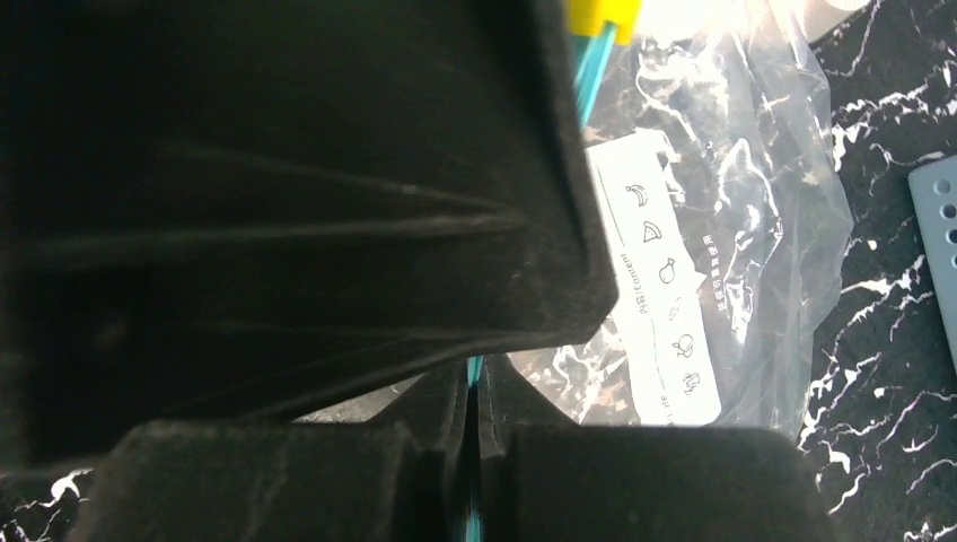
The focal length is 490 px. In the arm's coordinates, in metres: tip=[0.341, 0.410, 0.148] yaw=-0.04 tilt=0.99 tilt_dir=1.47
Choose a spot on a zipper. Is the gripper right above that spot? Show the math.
Zipper: pixel (474, 370)
Going straight down, the gripper lands at: (473, 338)
Offset right in the image ≈ -0.004 m
Offset up in the image ≈ -0.007 m
Image right, in the arm's axes = (cos(yaw), sin(yaw)) = (cos(-0.04), sin(-0.04)) = (0.999, -0.040)
Image up, in the arm's axes = (-sin(yaw), cos(yaw)) = (0.040, 0.999)
Move = offset right × image right + offset up × image up = -0.004 × (0.999, -0.040) + (-0.007) × (0.040, 0.999) = (-0.004, -0.007) m
New position = tip + move = (0.341, 0.410) + (-0.004, -0.007) = (0.337, 0.403) m
Distance to move = √((-0.004)² + (-0.007)²) = 0.008 m
Lined up (within 0.02 m)? 0.008 < 0.02, so yes
